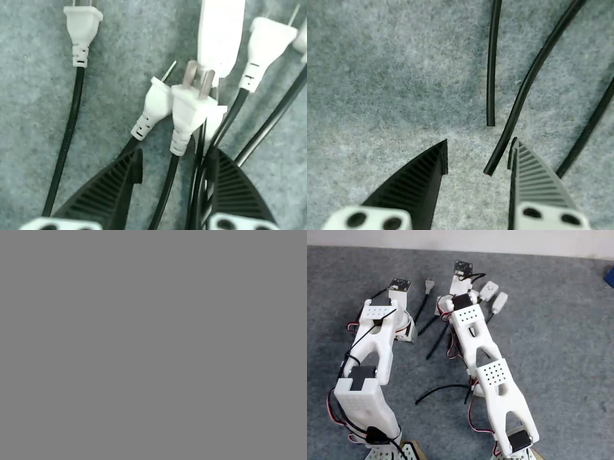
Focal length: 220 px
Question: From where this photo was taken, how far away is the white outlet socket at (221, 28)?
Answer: about 112 mm

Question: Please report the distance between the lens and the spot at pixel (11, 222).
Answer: about 165 mm

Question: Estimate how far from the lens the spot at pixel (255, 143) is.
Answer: about 116 mm

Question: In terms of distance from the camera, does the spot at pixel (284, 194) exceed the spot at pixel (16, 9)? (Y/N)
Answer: N

